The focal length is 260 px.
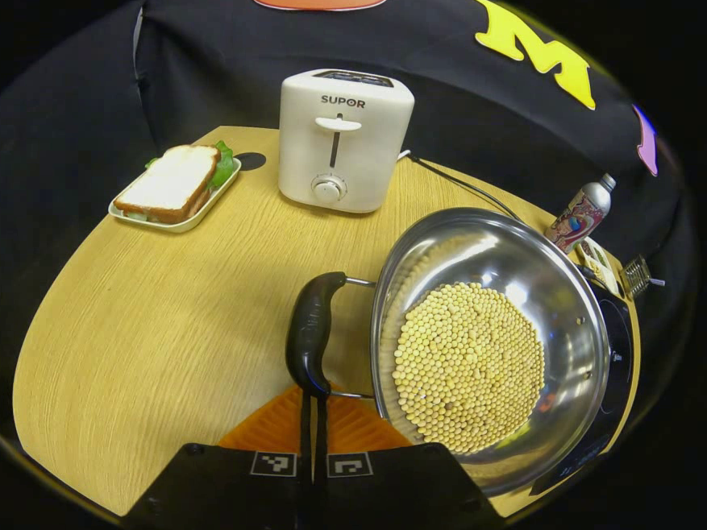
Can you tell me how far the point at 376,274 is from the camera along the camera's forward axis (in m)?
0.241

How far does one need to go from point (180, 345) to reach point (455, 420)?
0.737ft

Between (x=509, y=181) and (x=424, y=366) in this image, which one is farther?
(x=509, y=181)

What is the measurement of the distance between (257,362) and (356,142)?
0.714 ft

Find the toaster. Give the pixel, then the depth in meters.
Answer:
[346, 140], 0.200 meters

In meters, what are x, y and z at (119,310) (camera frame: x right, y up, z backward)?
(-0.201, -0.042, -0.151)

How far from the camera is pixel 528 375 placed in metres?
0.190

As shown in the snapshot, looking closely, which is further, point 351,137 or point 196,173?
point 196,173

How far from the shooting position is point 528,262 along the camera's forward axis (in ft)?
0.732

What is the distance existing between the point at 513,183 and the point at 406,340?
563 mm

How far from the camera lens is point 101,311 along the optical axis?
143mm

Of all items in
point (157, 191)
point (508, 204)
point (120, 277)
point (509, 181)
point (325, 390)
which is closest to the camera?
point (325, 390)

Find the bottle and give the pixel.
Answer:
(580,216)

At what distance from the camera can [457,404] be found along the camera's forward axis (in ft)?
0.539

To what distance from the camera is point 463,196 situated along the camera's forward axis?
1.228ft

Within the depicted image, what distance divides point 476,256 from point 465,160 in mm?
396

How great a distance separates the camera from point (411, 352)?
18.6 centimetres

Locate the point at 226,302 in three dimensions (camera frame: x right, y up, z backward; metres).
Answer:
(-0.102, -0.034, -0.187)

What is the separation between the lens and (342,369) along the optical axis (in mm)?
177
